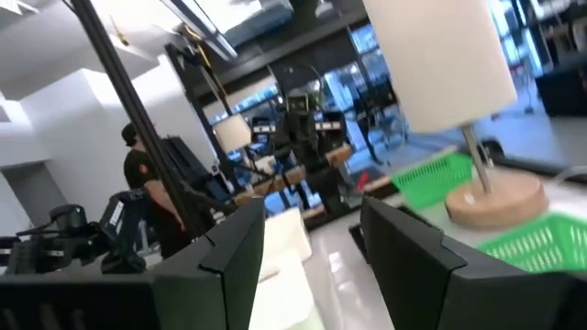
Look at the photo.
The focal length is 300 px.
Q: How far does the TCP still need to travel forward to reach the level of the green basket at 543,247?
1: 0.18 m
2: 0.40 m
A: 1
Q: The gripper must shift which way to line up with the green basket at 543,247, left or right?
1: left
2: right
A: 2
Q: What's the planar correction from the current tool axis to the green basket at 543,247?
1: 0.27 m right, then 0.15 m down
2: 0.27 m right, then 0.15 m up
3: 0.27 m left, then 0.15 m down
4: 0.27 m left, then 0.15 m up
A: 1
